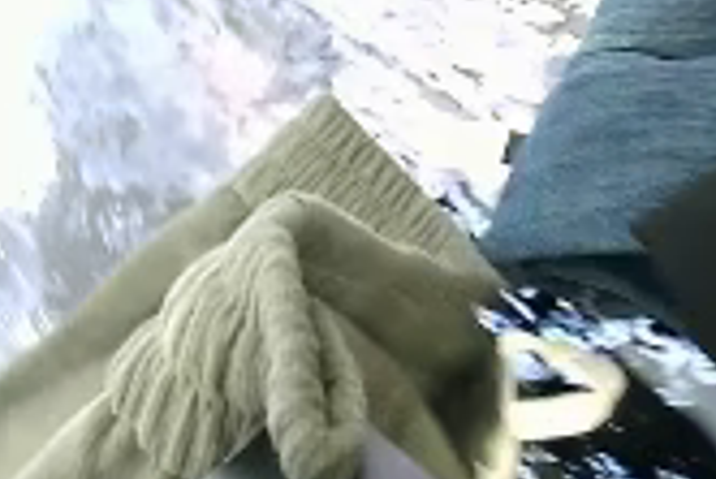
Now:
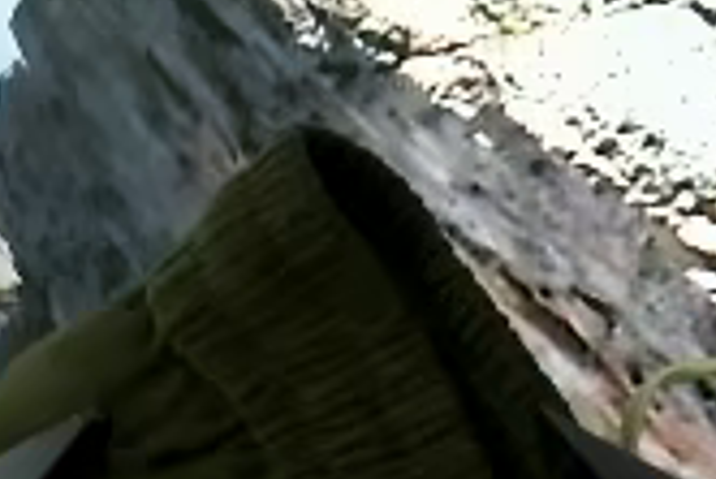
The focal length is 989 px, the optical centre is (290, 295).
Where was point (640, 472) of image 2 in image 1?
on the gripper
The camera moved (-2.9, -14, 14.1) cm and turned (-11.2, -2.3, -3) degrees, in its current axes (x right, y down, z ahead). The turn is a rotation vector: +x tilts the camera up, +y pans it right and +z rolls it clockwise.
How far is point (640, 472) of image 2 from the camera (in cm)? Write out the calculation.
In image 1: it moves with the camera, so can't triangulate
Depth by eye: about 16.3 cm
